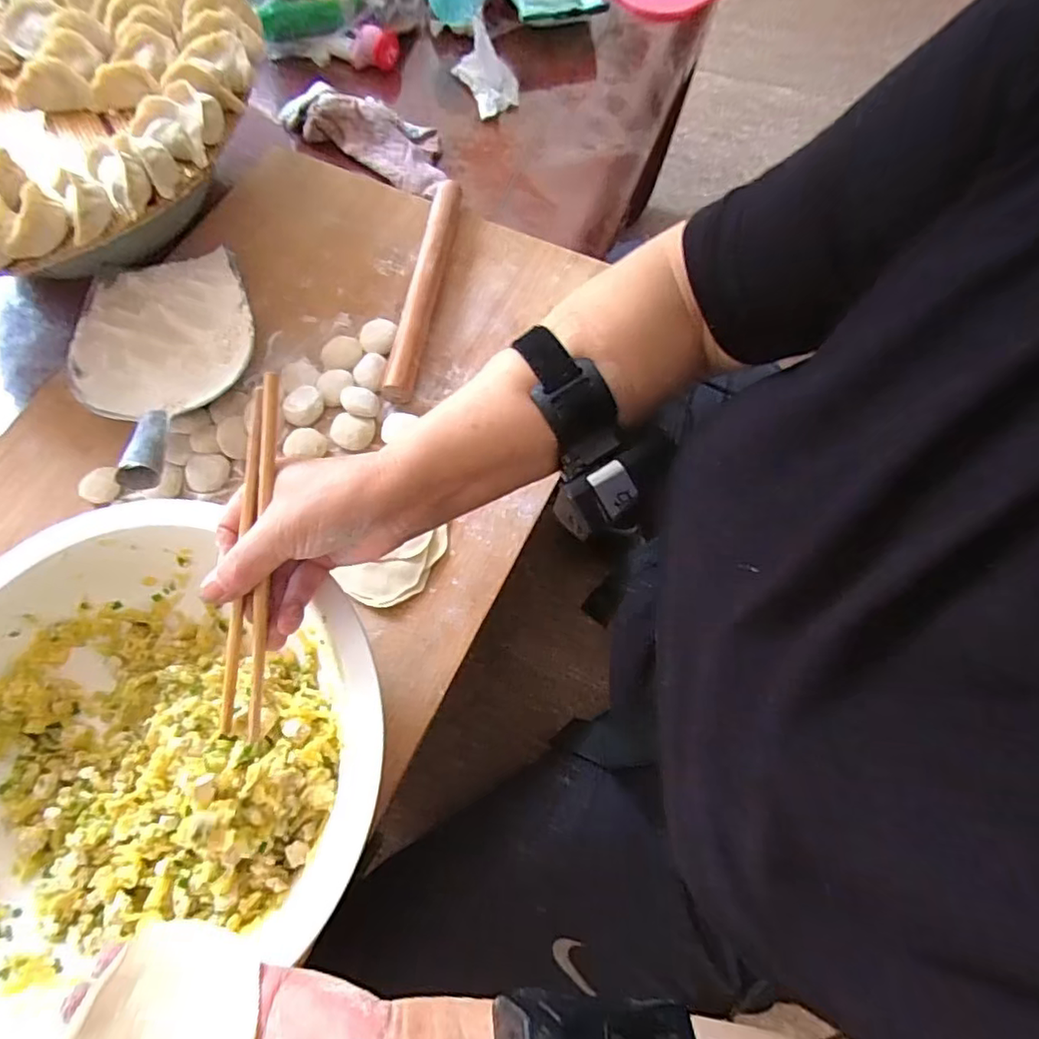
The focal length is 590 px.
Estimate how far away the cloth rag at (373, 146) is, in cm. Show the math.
Edge pixels: (289, 100), (446, 179)
Physical size: about 20.2 cm
Size in the image = sqrt((446 - 289)^2 + (179 - 100)^2) = 176 px
Distance = focal length * physical size / size in the image = 590 * 20.2 / 176 = 67.7 cm
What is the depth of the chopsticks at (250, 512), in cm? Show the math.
Edge pixels: (275, 373), (247, 740)
Physical size: about 19.9 cm
Size in the image = sqrt((275 - 247)^2 + (740 - 373)^2) = 368 px
Distance = focal length * physical size / size in the image = 590 * 19.9 / 368 = 31.9 cm
